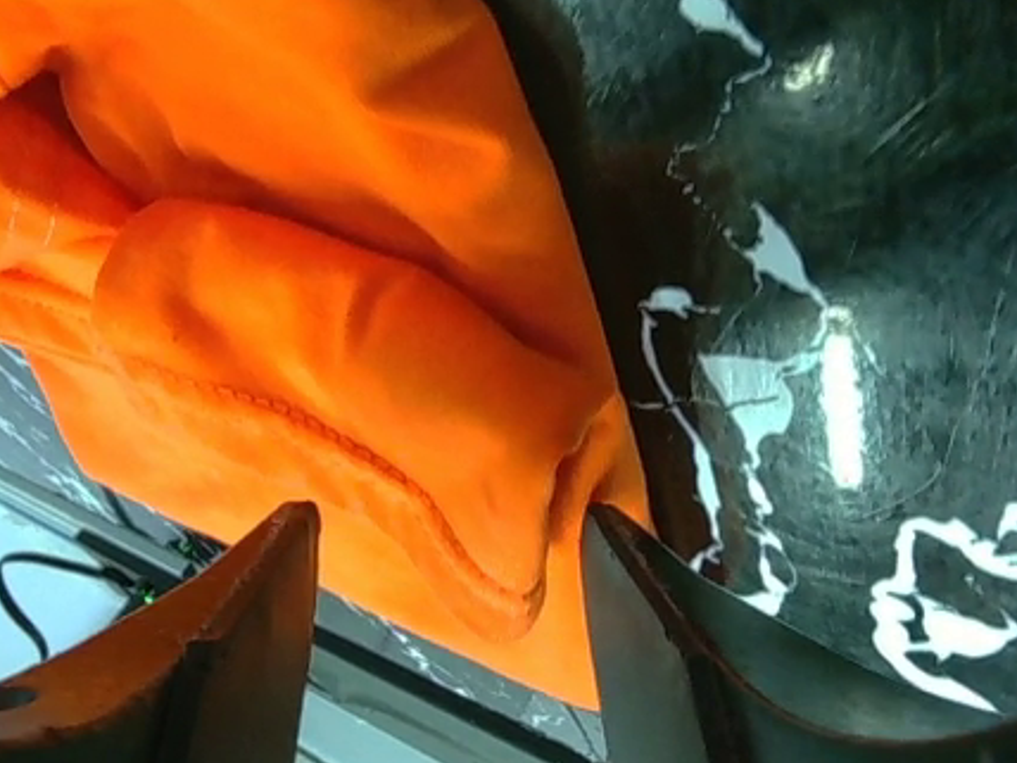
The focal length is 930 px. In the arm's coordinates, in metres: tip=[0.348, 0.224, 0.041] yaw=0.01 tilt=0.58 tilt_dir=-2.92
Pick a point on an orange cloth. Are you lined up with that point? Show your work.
Orange cloth: pixel (146, 101)
Spot straight below the gripper: (447, 518)
Offset right in the image ≈ -0.068 m
Offset up in the image ≈ 0.040 m
Image right, in the arm's axes = (cos(yaw), sin(yaw)) = (cos(0.01), sin(0.01)) = (1.000, 0.010)
Image up, in the arm's axes = (-sin(yaw), cos(yaw)) = (-0.010, 1.000)
Move = offset right × image right + offset up × image up = -0.068 × (1.000, 0.010) + 0.040 × (-0.010, 1.000) = (-0.068, 0.039) m
New position = tip + move = (0.348, 0.224) + (-0.068, 0.039) = (0.280, 0.263) m
Distance to move = √((-0.068)² + 0.039²) = 0.078 m
Lined up (within 0.02 m)? 0.078 ≥ 0.02, so no
